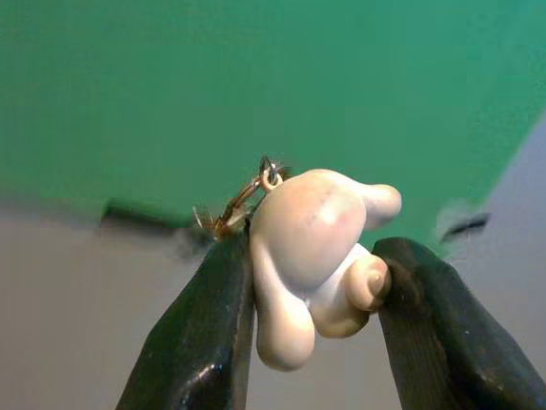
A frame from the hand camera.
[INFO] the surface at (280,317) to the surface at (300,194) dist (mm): 26
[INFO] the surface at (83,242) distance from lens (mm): 361
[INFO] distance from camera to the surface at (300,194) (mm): 84
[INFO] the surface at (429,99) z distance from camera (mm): 334
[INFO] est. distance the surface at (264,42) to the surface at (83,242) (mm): 239
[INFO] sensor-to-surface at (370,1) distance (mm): 288
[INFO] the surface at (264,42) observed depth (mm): 293
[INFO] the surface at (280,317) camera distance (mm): 79
